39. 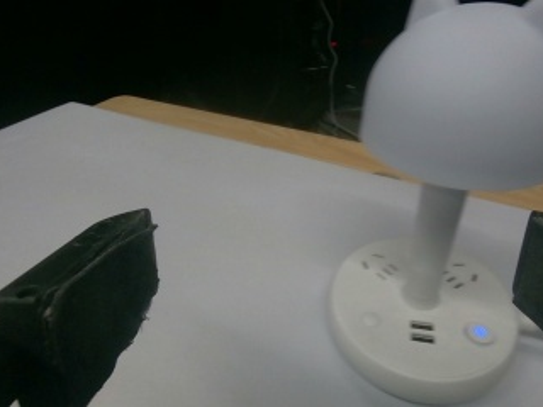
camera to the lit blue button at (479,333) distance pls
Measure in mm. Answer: 208 mm from the camera.
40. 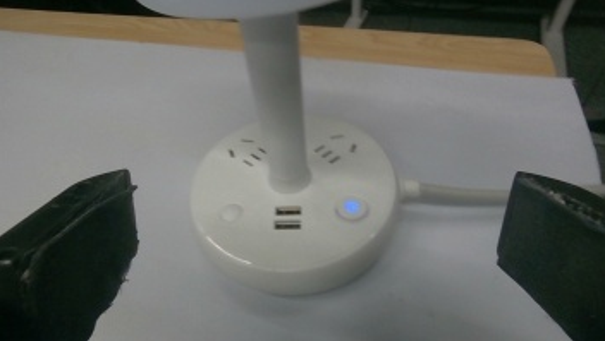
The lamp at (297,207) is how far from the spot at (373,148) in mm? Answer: Just about 62 mm.
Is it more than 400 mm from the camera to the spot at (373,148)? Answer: no
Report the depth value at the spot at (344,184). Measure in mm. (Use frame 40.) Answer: I'd estimate 206 mm.
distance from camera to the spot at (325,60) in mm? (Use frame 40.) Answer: I'd say 348 mm.
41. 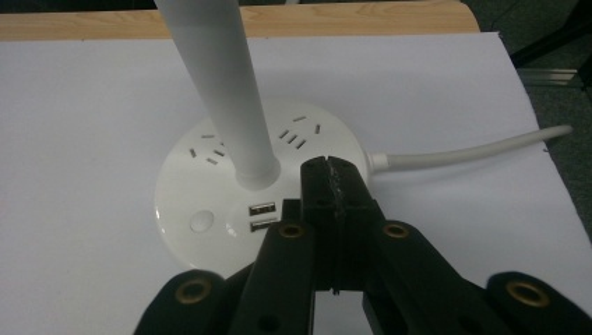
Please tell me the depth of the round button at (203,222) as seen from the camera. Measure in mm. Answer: Around 150 mm.
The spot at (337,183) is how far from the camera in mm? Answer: It's about 90 mm away.
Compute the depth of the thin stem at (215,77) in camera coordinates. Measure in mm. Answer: About 103 mm.
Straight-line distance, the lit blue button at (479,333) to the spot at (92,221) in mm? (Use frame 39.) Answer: roughly 348 mm
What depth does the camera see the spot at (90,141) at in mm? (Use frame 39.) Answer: Roughly 521 mm from the viewpoint.
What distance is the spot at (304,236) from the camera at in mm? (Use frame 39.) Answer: Close to 334 mm.
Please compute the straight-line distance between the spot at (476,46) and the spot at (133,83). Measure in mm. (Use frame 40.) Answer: About 340 mm apart.
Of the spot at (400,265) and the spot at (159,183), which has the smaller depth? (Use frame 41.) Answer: That would be the spot at (400,265).
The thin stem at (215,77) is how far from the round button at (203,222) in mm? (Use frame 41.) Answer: 77 mm or so.
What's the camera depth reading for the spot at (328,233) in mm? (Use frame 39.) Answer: Around 334 mm.
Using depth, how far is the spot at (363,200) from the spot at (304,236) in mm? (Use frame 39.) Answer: Roughly 79 mm.
